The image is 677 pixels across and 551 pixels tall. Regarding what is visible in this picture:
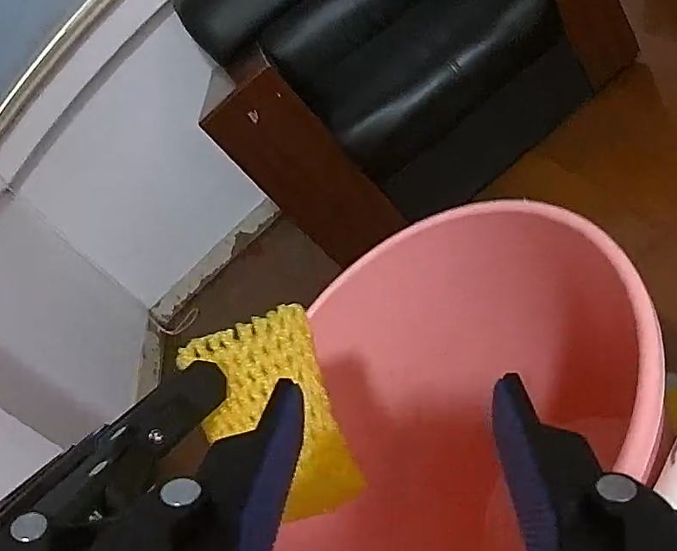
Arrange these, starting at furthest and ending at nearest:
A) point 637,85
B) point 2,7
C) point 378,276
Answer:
point 2,7 → point 637,85 → point 378,276

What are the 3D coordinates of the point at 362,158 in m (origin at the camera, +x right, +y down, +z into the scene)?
(0.046, -0.232, 1.042)

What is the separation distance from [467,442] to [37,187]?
5.887 ft

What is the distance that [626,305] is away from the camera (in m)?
0.182

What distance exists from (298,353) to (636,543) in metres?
0.155

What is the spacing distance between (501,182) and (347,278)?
935mm

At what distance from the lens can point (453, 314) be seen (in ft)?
1.076

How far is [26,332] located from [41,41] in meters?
0.915

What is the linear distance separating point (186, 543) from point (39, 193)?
1946mm

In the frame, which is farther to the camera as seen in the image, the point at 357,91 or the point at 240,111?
the point at 357,91

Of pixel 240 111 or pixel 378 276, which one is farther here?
pixel 240 111

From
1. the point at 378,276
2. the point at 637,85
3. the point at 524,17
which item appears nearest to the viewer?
the point at 378,276

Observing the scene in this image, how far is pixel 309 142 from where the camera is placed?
102.1cm

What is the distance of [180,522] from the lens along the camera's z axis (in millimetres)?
73

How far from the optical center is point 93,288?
5.776 feet

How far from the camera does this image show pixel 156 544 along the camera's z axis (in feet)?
0.220

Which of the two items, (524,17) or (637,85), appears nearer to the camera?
(524,17)

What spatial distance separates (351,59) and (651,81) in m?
0.753

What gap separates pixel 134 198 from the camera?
5.797ft

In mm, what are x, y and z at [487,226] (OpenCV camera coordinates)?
(79, -26, 273)

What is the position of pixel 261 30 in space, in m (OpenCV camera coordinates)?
(-0.230, -0.680, 1.372)

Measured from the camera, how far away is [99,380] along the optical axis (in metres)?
1.496

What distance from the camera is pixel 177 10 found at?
140.4cm
